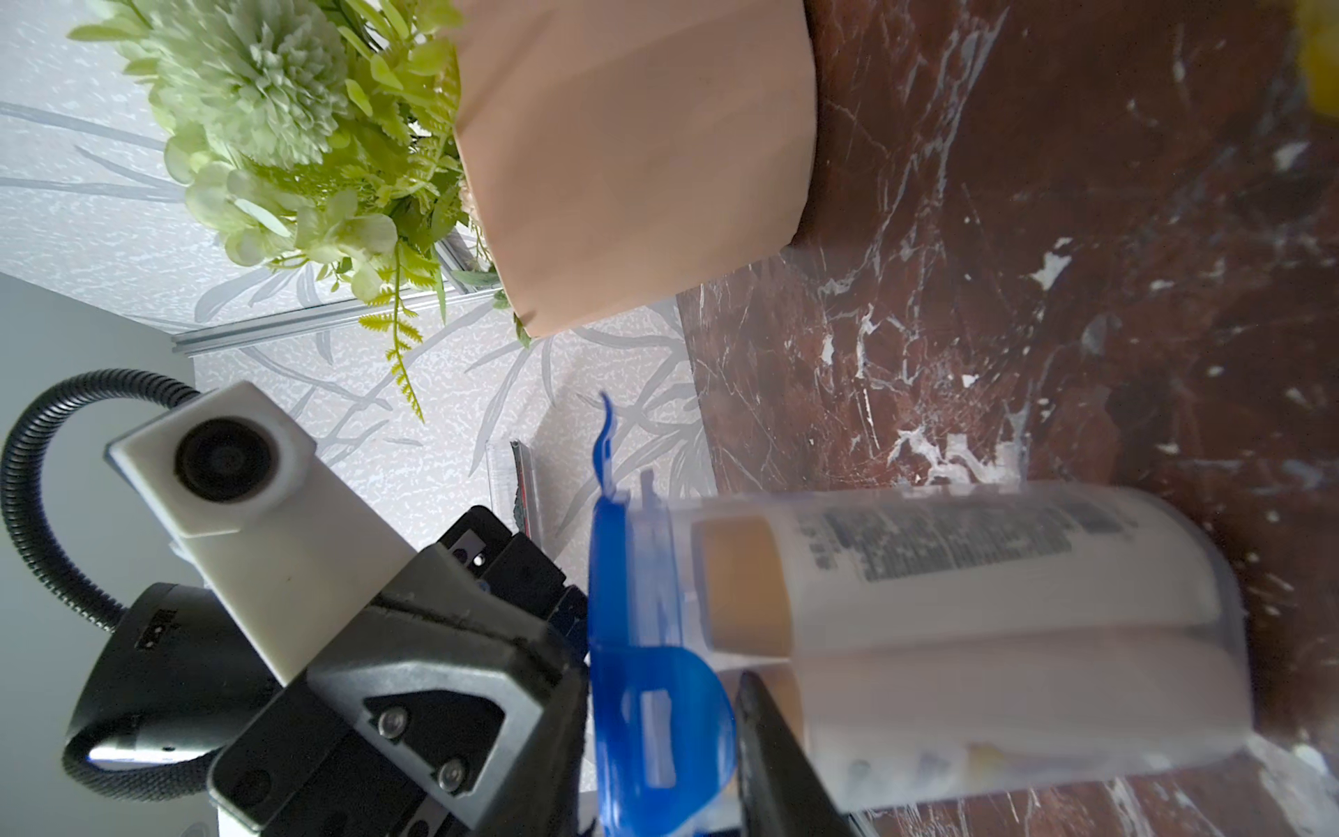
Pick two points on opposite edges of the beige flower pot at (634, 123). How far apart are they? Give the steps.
Actual size ≈ 18.1 cm
Edges: (465, 168), (811, 168)
Apparent size = 811 - 465 = 346 px
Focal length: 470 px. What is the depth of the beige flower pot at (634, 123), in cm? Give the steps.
Distance = focal length · actual size / apparent size = 470 · 18.1 / 346 = 24.6 cm
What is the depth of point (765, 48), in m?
0.236
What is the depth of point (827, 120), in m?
0.249
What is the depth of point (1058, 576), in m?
0.107
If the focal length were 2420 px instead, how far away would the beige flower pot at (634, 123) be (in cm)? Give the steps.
Distance = focal length · actual size / apparent size = 2420 · 18.1 / 346 = 126.6 cm
